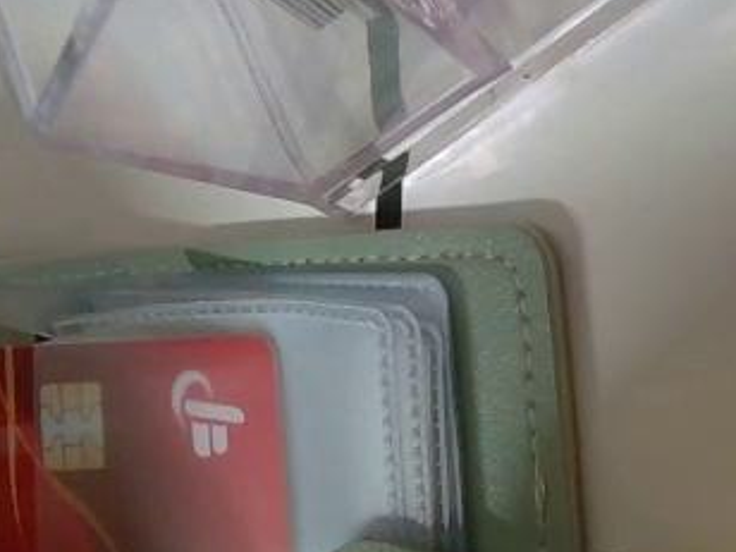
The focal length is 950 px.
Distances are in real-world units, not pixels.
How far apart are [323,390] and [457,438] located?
1.8cm

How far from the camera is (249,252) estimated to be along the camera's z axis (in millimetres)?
125

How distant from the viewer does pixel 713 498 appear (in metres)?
0.087

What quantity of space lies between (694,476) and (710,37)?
0.041 metres

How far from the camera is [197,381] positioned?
4.73 inches

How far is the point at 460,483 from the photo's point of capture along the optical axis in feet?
0.327

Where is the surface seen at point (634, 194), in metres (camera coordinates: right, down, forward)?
(0.026, -0.008, 0.088)

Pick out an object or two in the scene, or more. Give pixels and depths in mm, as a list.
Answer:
- wallet (505, 328): 99 mm
- half-seated red card (120, 474): 126 mm

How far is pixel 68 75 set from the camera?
0.217 ft

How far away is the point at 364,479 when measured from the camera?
0.106 m

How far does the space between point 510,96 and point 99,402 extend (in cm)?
6.7

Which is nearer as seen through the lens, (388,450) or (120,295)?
(388,450)

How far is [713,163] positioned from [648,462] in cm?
3.0

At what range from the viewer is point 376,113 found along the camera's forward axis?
100 millimetres

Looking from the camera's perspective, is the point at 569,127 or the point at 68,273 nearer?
the point at 569,127

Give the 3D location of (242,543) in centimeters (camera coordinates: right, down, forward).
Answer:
(-1.5, 3.3, 11.8)

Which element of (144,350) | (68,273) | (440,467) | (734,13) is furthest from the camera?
(68,273)

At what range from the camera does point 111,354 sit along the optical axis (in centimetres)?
12.6
